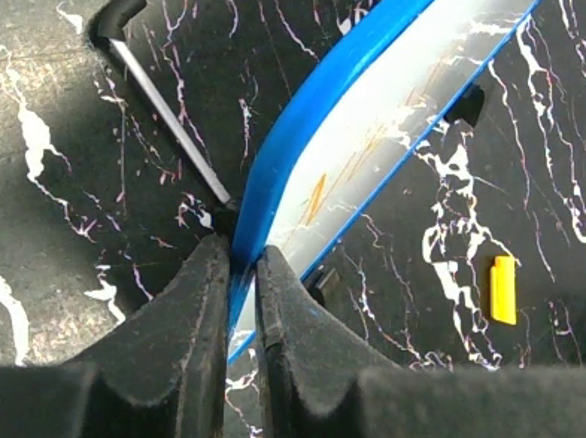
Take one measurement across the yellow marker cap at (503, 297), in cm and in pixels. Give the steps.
Physical span ≈ 4.1 cm
Edges: (503, 256), (503, 322)
Span in the image = 322 - 256 = 66 px
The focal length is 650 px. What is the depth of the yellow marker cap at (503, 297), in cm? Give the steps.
Depth = focal length × physical span / span in the image = 650 × 4.1 / 66 = 40.4 cm
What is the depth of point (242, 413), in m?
0.306
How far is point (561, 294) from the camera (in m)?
0.440
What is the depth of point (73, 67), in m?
0.268
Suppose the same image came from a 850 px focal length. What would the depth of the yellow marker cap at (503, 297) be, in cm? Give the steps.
Depth = focal length × physical span / span in the image = 850 × 4.1 / 66 = 52.8 cm
